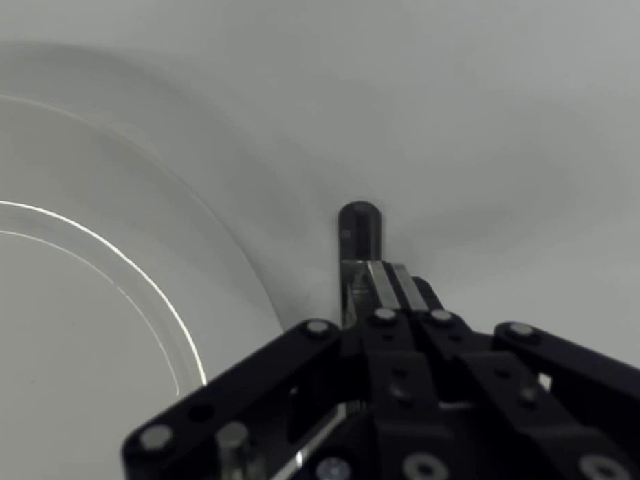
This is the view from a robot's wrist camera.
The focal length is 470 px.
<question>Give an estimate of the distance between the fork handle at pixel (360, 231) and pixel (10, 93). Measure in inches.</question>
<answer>5.8in</answer>
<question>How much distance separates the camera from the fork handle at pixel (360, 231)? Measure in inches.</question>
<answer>6.7in</answer>
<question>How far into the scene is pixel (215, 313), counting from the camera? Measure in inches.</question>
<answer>6.7in</answer>
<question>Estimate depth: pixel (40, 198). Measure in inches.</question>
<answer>6.8in</answer>
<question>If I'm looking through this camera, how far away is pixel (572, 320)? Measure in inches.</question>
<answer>6.7in</answer>
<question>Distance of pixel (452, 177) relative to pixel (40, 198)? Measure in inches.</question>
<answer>6.1in</answer>
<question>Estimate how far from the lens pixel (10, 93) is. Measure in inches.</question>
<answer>7.0in</answer>
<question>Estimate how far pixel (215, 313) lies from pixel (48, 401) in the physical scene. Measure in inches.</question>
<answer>2.9in</answer>
